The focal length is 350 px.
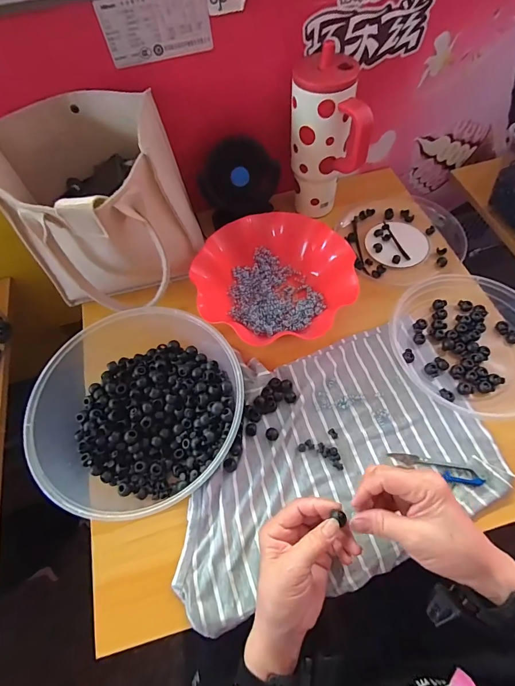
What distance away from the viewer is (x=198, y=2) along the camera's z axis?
41.1 cm

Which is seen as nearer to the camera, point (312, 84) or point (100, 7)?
point (100, 7)

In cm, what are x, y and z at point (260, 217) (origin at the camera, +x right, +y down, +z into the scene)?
(0.4, -19.5, 55.1)

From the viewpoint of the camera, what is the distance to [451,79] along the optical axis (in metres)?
0.58

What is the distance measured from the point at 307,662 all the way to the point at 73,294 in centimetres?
55.0

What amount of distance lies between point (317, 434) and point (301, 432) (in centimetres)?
2.0

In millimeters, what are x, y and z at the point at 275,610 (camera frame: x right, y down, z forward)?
(16, 239, 317)

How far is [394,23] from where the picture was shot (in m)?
0.49

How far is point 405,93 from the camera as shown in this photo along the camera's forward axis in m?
0.58

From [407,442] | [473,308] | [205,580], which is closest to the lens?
[205,580]

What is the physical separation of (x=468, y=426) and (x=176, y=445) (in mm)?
356

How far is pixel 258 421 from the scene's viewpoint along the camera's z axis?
0.45 meters

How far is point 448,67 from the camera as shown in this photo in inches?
21.97

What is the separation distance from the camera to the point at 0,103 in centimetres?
47.3

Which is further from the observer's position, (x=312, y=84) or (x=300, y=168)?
(x=300, y=168)

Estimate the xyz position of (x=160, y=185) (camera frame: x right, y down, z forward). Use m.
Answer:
(-0.115, -0.189, 0.424)

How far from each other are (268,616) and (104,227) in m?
0.42

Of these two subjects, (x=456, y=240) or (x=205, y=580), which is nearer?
(x=205, y=580)

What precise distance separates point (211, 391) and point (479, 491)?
322 millimetres

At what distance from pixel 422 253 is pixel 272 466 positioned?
16.05 inches

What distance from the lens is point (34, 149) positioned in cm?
47.6

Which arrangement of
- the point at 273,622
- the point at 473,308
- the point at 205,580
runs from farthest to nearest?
1. the point at 473,308
2. the point at 205,580
3. the point at 273,622

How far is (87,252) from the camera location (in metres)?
0.44
